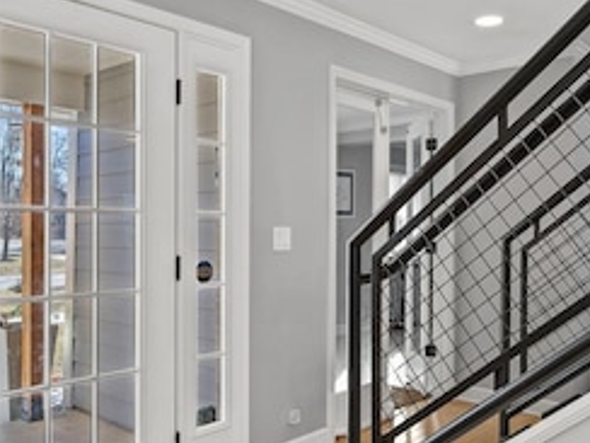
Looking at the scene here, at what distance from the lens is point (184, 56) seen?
2901mm

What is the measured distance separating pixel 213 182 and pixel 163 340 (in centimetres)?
76

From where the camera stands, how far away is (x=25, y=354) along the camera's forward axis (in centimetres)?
242

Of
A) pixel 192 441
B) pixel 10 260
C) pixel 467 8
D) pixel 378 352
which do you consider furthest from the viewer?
pixel 467 8

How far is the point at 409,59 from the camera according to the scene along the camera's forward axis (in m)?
4.25

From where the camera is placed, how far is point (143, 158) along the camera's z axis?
276 centimetres

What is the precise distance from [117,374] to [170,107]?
1122 millimetres

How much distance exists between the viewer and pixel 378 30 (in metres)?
3.88

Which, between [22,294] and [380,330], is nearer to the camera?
[380,330]

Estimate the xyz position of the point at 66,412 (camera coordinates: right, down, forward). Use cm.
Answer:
(-86, 72, 253)

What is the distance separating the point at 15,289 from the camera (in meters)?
2.39

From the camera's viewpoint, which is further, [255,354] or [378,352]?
[255,354]

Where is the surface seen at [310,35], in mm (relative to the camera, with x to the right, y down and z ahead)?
(94, -1008, 3549)

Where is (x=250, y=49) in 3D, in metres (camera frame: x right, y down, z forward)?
(-0.21, -0.84, 3.21)

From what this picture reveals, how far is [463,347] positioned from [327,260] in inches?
58.8

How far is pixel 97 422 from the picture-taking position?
8.60ft

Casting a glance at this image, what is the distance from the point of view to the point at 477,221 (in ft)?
14.7

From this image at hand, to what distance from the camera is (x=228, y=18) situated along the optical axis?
3.11 meters

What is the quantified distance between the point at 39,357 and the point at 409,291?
2674mm

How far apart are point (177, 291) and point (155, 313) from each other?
138 mm

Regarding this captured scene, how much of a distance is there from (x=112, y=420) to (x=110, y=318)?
407mm

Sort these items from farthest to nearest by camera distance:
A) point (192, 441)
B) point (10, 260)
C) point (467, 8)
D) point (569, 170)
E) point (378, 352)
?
1. point (569, 170)
2. point (467, 8)
3. point (192, 441)
4. point (10, 260)
5. point (378, 352)
